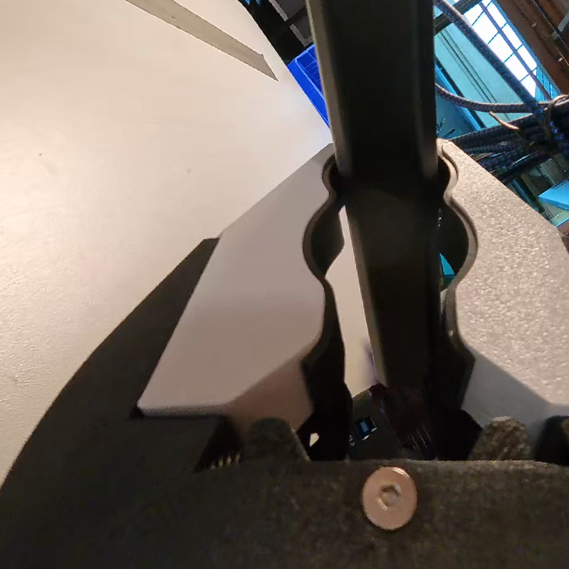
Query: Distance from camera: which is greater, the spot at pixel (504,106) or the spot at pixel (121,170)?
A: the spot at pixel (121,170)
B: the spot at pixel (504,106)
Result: A
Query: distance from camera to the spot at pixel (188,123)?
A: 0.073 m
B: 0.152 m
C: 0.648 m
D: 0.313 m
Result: D
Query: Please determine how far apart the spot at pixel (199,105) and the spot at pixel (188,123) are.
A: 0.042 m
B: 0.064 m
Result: A
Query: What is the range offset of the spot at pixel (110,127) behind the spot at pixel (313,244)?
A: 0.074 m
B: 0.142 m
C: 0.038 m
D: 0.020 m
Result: B
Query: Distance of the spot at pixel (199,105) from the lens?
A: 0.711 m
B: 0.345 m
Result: B
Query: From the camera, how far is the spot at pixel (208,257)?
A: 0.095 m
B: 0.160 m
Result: A
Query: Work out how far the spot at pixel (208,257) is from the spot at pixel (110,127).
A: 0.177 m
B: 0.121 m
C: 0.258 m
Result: A
